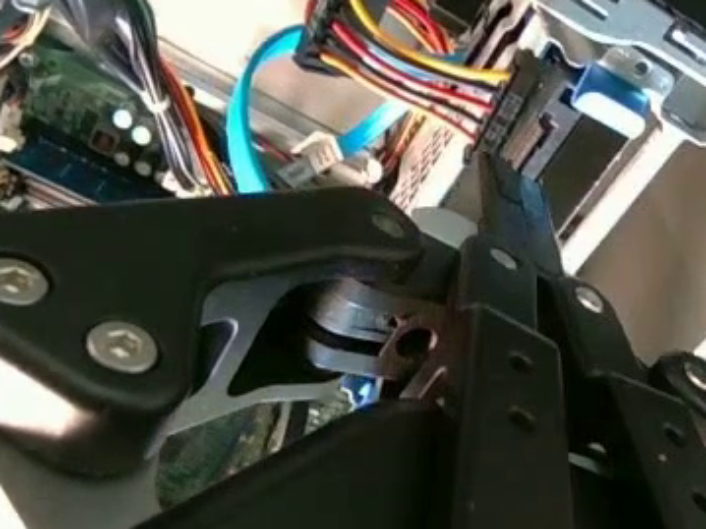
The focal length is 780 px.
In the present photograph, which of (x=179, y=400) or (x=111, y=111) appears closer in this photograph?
(x=179, y=400)

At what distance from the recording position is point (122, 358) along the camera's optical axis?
7.5 cm

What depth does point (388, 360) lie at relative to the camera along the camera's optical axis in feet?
0.373

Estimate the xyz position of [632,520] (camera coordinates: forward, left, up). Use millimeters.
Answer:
(83, -31, -28)

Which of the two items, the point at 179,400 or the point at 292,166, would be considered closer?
the point at 179,400

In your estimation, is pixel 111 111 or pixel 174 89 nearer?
pixel 174 89

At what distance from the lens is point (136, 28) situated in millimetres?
259

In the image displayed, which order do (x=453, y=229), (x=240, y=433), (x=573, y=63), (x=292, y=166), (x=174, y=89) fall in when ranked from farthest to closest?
(x=240, y=433) > (x=292, y=166) > (x=174, y=89) > (x=573, y=63) > (x=453, y=229)

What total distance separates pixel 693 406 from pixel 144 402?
77mm

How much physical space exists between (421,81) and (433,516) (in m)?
0.122

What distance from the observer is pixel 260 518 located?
0.068 m

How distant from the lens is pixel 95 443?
0.072 metres

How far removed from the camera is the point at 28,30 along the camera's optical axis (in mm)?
301

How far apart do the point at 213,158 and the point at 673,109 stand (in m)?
0.166

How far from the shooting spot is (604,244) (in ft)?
1.053

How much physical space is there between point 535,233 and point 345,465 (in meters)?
0.074

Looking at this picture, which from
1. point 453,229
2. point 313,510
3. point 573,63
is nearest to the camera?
point 313,510

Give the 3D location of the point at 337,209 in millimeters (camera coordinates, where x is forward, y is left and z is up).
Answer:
(112, 2, 8)

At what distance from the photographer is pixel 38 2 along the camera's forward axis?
0.287m

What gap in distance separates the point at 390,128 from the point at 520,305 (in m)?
0.180

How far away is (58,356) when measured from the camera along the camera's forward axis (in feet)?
0.235

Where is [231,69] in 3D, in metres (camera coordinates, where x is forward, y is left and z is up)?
(0.341, 0.052, 0.084)
